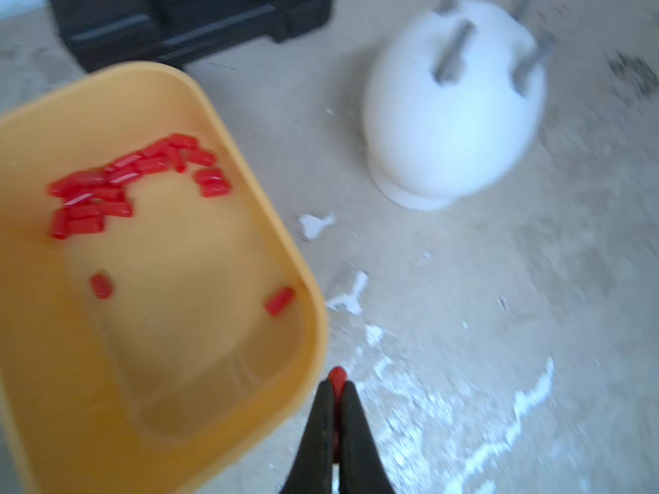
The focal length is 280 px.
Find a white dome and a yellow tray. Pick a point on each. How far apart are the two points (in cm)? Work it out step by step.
White dome: at (452, 137), depth ≈ 15.8 cm
Yellow tray: at (9, 341), depth ≈ 15.2 cm
Gap in the image plane ≈ 26.8 cm
Depth gap = 15.8 − 15.2 = 0.6 cm
Straight-line distance = √(gap in the image plane² + depth gap²) = √(26.8² + 0.6²) = 26.8 cm
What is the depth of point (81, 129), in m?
0.205
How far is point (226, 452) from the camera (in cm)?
13.9
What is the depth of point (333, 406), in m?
0.082
